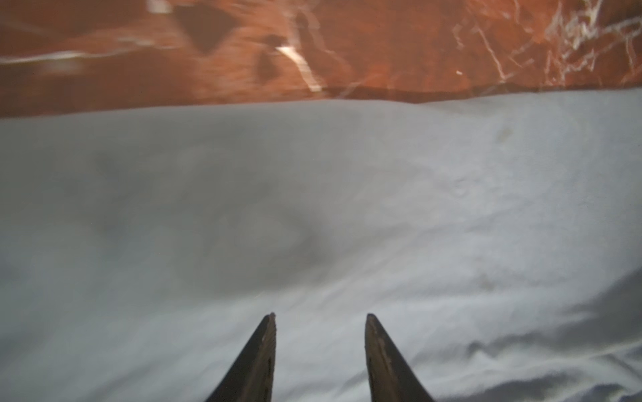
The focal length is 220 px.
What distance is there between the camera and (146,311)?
0.384 feet

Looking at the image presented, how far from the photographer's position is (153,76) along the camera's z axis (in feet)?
0.36

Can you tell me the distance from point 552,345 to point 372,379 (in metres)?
0.17

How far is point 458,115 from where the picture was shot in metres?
0.14

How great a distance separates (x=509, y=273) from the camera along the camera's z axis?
0.15 m

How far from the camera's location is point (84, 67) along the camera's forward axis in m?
0.10

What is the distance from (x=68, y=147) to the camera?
106 millimetres

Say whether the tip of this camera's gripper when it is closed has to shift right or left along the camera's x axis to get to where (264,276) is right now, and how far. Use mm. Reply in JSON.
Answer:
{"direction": "left", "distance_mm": 30}

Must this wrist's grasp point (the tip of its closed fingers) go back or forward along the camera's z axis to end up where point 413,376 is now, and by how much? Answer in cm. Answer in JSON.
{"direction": "back", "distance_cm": 3.1}

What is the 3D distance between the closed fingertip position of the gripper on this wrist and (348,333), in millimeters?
51

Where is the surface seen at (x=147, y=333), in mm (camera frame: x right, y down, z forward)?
(-90, 65, 118)

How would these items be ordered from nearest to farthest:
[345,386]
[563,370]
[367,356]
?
[367,356]
[345,386]
[563,370]

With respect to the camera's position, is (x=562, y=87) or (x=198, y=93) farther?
(x=562, y=87)

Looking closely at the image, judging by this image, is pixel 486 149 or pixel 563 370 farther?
pixel 563 370

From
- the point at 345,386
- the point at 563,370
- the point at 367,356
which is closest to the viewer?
the point at 367,356

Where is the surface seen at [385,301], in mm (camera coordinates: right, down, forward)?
(40, 58, 137)

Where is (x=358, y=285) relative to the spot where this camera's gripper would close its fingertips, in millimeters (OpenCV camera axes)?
(24, -4, 39)

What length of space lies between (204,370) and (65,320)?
7.2 cm

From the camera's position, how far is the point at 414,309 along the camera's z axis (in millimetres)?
140

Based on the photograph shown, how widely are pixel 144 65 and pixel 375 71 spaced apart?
11.7cm

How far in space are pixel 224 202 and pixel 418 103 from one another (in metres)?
0.12

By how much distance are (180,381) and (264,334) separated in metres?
0.09

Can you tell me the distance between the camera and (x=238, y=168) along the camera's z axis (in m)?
0.12

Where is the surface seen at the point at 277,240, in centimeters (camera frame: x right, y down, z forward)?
(-2.3, 2.1, 12.4)

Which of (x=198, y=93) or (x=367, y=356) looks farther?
(x=198, y=93)

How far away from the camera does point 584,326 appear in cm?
16.5
